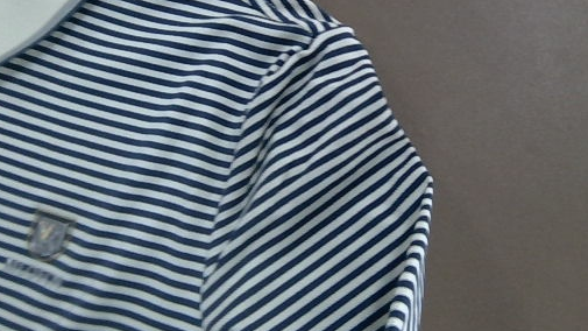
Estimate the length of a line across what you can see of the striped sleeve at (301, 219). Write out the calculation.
Actual span: about 9.0 cm
Edges: (219, 211), (427, 232)
Span in pixels = sqrt((427 - 219)^2 + (232 - 211)^2) = 209 px
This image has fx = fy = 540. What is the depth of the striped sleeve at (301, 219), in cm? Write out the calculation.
Depth = focal length * actual span / span in pixels = 540 * 9.0 / 209 = 23.3 cm
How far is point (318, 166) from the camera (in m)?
0.23
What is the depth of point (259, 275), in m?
0.22
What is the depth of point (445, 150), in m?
0.24
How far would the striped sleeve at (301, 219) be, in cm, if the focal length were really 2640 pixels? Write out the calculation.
Depth = focal length * actual span / span in pixels = 2640 * 9.0 / 209 = 113.7 cm
